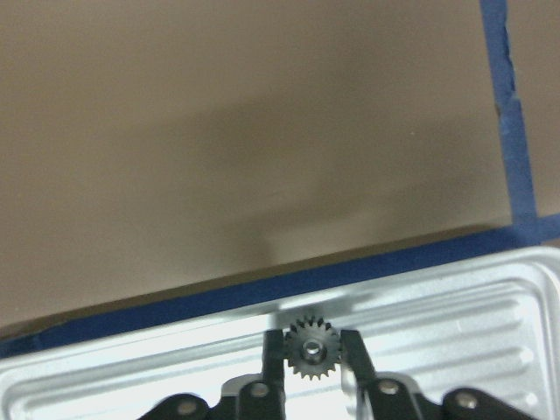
[request] How far into the scene is the spot at <69, 331>, counting from the camera? I need it in m.
[reply] 0.166
[request] Give me the depth of the ribbed silvery tray seen at <454, 346>. I need it in m.
[reply] 0.165
[request] The spot at <368, 307> closer than 0.1 meters to the lens? Yes or no?
[reply] no
[request] For this image, is the spot at <150, 116> less than 0.2 meters away from the camera? Yes or no?
[reply] yes
